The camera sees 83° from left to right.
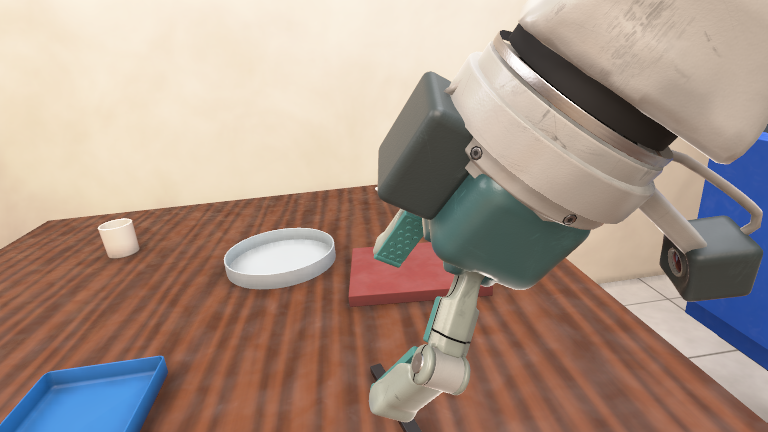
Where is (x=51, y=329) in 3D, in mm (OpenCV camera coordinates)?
(-651, 222, 844)

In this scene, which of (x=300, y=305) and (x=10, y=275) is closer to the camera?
(x=300, y=305)

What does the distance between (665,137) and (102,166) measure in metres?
2.096

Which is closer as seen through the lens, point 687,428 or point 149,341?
point 687,428

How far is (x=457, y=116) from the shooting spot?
121 millimetres

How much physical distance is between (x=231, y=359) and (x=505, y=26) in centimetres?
169.4

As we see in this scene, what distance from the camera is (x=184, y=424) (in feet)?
1.950

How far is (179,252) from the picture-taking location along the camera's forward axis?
1151mm

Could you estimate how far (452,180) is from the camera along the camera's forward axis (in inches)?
5.18

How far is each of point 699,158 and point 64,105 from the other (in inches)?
113.24

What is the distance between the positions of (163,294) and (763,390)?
203.3cm

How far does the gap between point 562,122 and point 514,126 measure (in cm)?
1.1

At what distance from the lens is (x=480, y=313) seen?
0.788 m

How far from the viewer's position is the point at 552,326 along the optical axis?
0.737 meters

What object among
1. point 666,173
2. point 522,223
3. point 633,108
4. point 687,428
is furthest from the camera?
point 666,173

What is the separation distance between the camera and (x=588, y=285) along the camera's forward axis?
850 millimetres

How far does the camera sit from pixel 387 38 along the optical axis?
5.808ft

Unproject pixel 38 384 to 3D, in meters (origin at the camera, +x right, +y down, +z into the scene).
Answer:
(-0.520, 0.254, 0.650)

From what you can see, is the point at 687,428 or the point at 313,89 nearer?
the point at 687,428

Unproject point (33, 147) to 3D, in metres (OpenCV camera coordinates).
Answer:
(-1.406, -0.275, 1.730)

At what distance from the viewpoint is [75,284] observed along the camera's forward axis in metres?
1.019

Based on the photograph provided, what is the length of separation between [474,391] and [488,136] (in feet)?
1.884

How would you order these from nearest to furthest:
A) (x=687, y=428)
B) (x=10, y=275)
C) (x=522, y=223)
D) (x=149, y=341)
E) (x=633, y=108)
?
(x=633, y=108), (x=522, y=223), (x=687, y=428), (x=149, y=341), (x=10, y=275)
